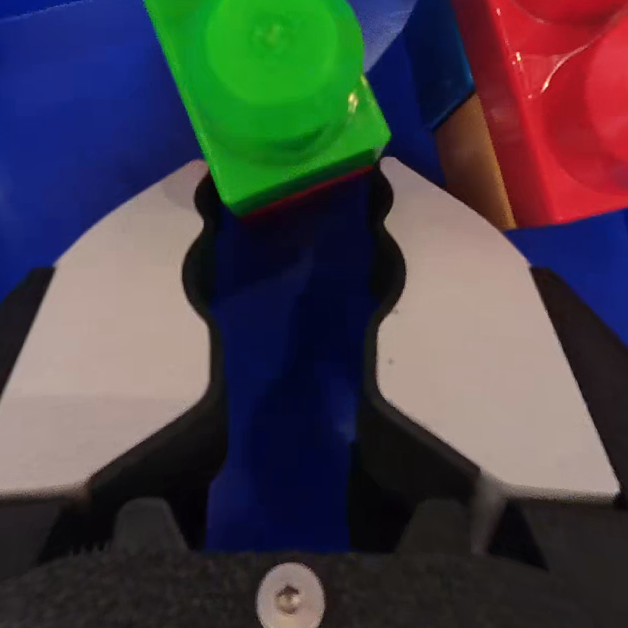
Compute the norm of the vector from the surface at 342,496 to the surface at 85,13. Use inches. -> 5.9in.
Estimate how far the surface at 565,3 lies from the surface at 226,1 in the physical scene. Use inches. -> 2.3in.
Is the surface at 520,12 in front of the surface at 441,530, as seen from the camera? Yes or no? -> No.
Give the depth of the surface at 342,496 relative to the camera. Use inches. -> 6.3in.
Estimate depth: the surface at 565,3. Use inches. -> 3.5in.
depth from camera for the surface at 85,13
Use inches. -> 5.7in.
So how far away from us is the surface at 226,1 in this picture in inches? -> 2.8in.
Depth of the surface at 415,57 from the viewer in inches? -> 5.7in.
